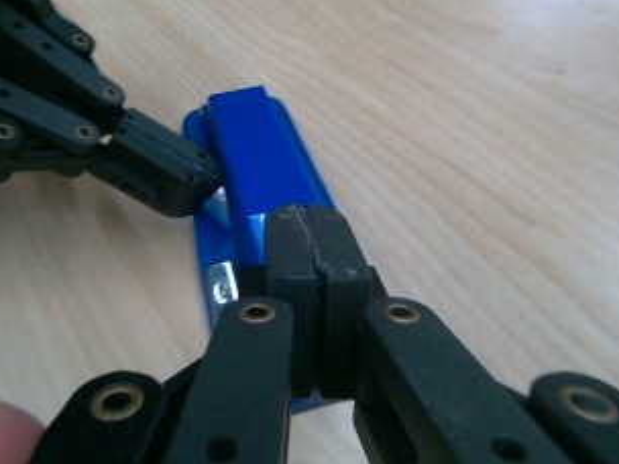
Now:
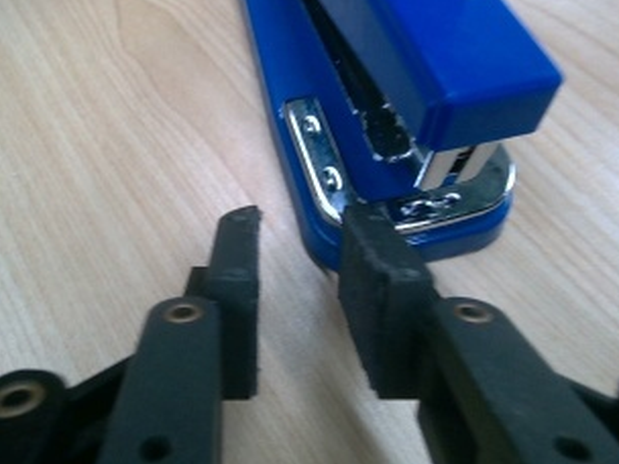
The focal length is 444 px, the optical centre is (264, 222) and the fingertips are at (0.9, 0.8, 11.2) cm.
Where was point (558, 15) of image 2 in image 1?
[455, 164]
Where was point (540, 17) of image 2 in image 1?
[441, 167]
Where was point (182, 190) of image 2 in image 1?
[122, 339]
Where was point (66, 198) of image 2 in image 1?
[25, 346]
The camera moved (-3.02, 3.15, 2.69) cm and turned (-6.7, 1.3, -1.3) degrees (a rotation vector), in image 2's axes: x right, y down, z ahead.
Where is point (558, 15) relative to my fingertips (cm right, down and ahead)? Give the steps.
Match in image 1: (455, 164)
Lens distortion: small
With the camera's turn undone = (455, 164) rotated by (6.7, -1.3, 1.3) degrees = (449, 115)
Disparity in x = 449 - 558 = -109 px
Pixels from centre = 449 - 264 = 185 px
Depth = (focal length · move right - pixels from centre · move ahead) / disparity = (444 · (-3.02) - 185 · 2.69) / (-109) = (-1340.88 - 497.65) / (-109) = -1838.53 / (-109) = 16.9 cm
Right of the camera ≈ 11.3 cm
Down from the camera ≈ -8.0 cm
Offset = (right, down, depth) - fingertips = (11.3, -8.0, 16.9) - (0.9, 0.8, 11.2) = (10.4, -8.8, 5.7) cm
Between the fingers? no
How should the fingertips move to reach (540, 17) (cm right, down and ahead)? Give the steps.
Match in image 1: (441, 167)
Lens distortion: small
With the camera's turn undone = (441, 167) rotated by (6.7, -1.3, 1.3) degrees = (435, 118)
Disparity in x = 435 - 540 = -105 px
Pixels from centre = 435 - 264 = 171 px
Depth = (focal length · move right - pixels from centre · move ahead) / disparity = (444 · (-3.02) - 171 · 2.69) / (-105) = (-1340.88 - 459.99) / (-105) = -1800.87 / (-105) = 17.2 cm
Right of the camera ≈ 10.9 cm
Down from the camera ≈ -8.0 cm
Offset = (right, down, depth) - fingertips = (10.9, -8.0, 17.2) - (0.9, 0.8, 11.2) = (10.0, -8.8, 6.0) cm
Between the fingers? no
